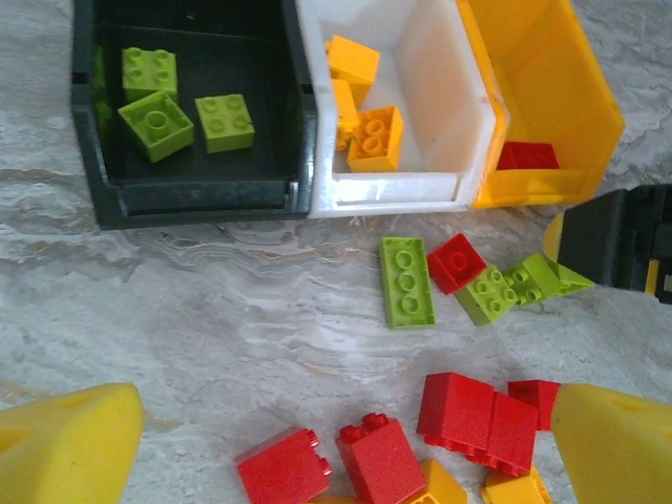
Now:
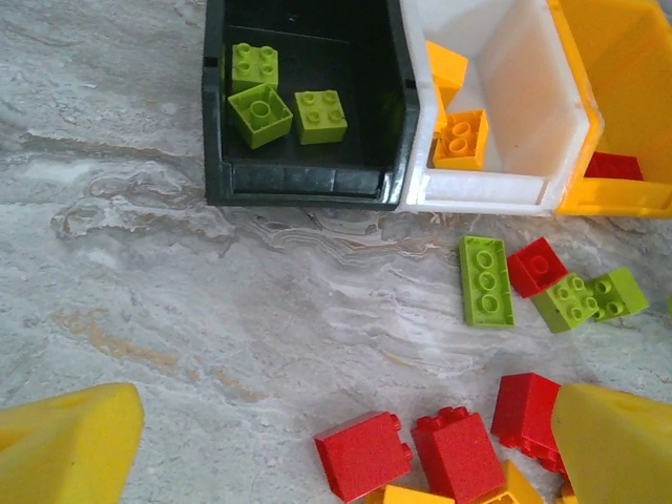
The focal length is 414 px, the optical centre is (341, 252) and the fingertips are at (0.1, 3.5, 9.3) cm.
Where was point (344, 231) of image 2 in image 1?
[259, 242]
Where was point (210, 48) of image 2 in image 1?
[78, 62]
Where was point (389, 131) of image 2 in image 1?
[292, 138]
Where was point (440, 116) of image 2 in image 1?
[349, 115]
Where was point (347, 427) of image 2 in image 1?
[265, 448]
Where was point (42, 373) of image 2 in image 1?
out of view
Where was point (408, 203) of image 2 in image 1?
[320, 209]
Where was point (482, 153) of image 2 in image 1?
[396, 151]
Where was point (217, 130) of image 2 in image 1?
[97, 152]
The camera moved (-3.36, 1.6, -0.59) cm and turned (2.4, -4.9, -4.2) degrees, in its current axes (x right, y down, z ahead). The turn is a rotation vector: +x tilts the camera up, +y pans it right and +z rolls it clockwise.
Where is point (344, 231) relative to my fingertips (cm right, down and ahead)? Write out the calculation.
Same point in image 1: (259, 242)
Lens distortion: small
With the camera's turn undone = (259, 242) rotated by (-2.4, 4.9, 4.2) degrees = (296, 255)
Disparity in x = 296 - 344 = -48 px
Pixels from centre = 296 - 341 = -45 px
Depth = (focal length * move right - pixels from centre * move ahead) / disparity = (414 * (-3.36) - (-45) * (-0.59)) / (-48) = (-1391.04 - 26.55) / (-48) = -1417.59 / (-48) = 29.5 cm
Right of the camera = (x - centre x) * depth / focal length = (344 - 341) * 29.5 / 414 = 0.2 cm
Down from the camera = (y - centre y) * depth / focal length = (231 - 252) * 29.5 / 414 = -1.5 cm
Offset = (right, down, depth) - fingertips = (0.2, -1.5, 29.5) - (0.1, 3.5, 9.3) = (0.1, -5.0, 20.2) cm
Is that point where the fingertips would close? no
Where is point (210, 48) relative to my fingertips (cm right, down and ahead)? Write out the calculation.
Same point in image 1: (78, 62)
Lens distortion: small
With the camera's turn undone = (78, 62) rotated by (-2.4, 4.9, 4.2) degrees = (142, 75)
Disparity in x = 142 - 210 = -68 px
Pixels from centre = 142 - 341 = -199 px
Depth = (focal length * move right - pixels from centre * move ahead) / disparity = (414 * (-3.36) - (-199) * (-0.59)) / (-68) = (-1391.04 - 117.41) / (-68) = -1508.45 / (-68) = 22.2 cm
Right of the camera ~ -7.1 cm
Down from the camera ~ -11.1 cm
Offset = (right, down, depth) - fingertips = (-7.1, -11.1, 22.2) - (0.1, 3.5, 9.3) = (-7.2, -14.6, 12.9) cm
Is that point where the fingertips would close? no
